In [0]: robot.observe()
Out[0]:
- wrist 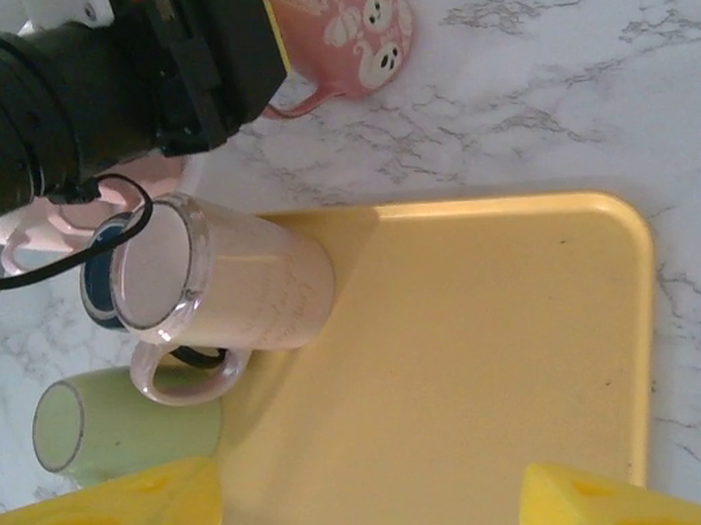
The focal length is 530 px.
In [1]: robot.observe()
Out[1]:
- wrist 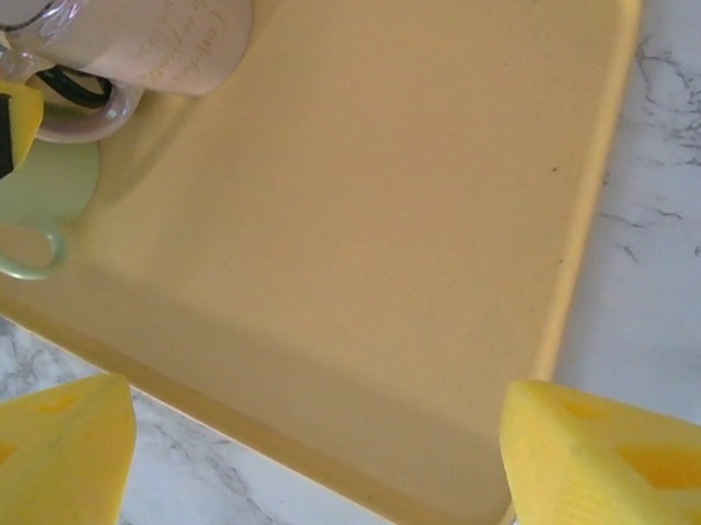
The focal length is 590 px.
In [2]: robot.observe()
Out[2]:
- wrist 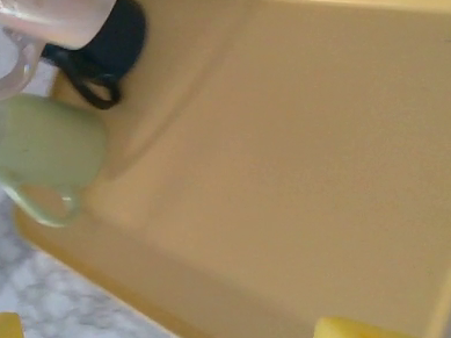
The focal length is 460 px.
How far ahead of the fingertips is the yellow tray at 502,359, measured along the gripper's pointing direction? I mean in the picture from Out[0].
18.1 cm
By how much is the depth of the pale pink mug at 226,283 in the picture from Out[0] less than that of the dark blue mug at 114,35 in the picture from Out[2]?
10.1 cm
